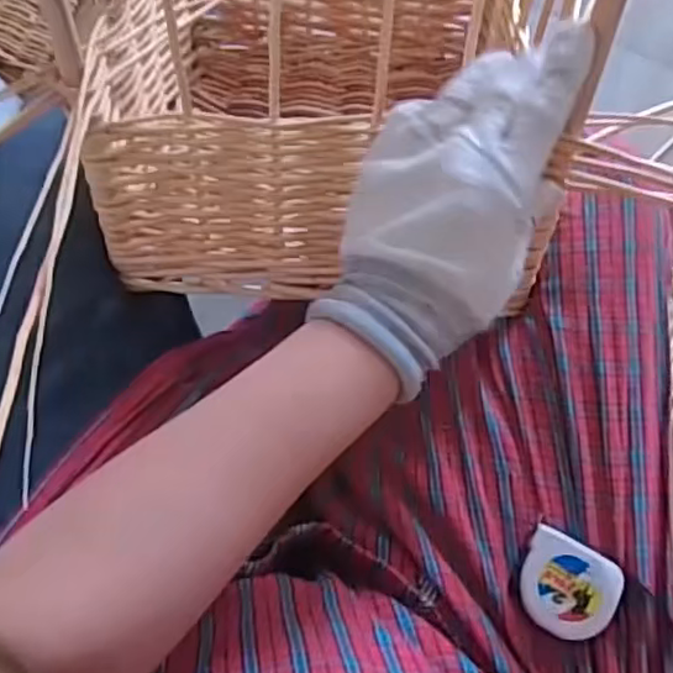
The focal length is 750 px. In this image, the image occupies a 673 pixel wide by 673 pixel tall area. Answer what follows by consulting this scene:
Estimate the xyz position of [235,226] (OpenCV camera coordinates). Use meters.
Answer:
(-0.063, -0.069, 0.461)

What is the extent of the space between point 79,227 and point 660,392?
0.370m

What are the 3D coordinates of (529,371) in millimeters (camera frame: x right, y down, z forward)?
(121, 21, 480)

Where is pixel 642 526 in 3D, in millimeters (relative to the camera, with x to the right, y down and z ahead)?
(177, 109, 454)

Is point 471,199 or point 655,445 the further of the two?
point 655,445

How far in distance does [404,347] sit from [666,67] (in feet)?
2.487

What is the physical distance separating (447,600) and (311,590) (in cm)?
7.9

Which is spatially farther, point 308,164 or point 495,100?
point 308,164

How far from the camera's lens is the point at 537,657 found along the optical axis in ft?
1.444

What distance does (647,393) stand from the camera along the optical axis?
467mm

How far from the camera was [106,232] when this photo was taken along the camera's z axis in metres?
0.467

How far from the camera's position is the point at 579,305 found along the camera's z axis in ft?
1.555

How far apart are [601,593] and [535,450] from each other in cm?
8.4

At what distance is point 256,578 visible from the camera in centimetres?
42.7

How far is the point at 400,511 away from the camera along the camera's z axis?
18.74 inches

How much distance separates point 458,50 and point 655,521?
16.62 inches

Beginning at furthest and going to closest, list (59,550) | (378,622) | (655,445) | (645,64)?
(645,64), (655,445), (378,622), (59,550)

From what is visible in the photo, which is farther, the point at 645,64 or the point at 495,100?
the point at 645,64

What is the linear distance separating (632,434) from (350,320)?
0.219 meters

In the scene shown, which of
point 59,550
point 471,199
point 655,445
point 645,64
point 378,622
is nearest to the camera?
point 59,550

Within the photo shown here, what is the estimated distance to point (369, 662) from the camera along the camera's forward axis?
380 mm

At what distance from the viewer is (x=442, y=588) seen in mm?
445

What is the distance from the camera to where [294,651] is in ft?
1.235
